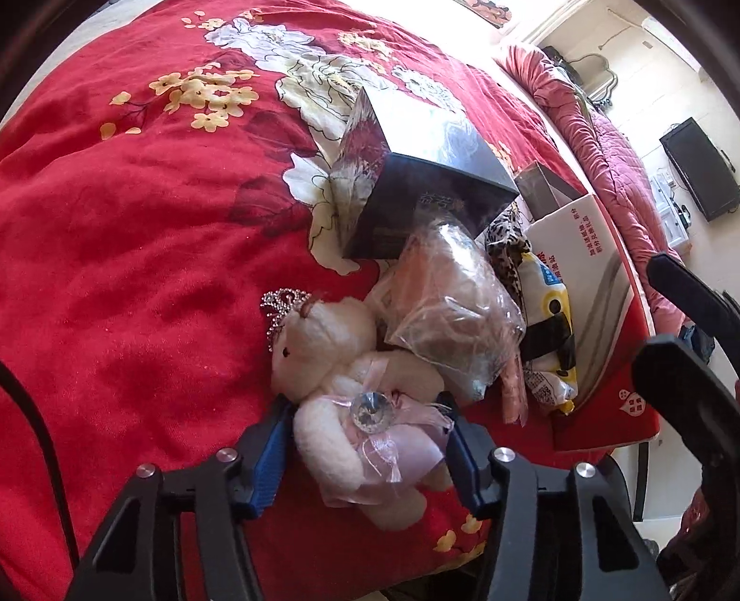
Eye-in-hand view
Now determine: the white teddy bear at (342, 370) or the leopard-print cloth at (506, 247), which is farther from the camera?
leopard-print cloth
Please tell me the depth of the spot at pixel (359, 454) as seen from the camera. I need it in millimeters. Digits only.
85
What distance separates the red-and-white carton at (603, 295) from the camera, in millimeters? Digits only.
149
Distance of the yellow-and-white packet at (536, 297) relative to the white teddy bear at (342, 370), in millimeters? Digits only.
117
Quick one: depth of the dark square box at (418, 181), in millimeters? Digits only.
115
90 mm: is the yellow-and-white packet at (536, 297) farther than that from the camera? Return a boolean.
true
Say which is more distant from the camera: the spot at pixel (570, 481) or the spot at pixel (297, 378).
spot at pixel (297, 378)
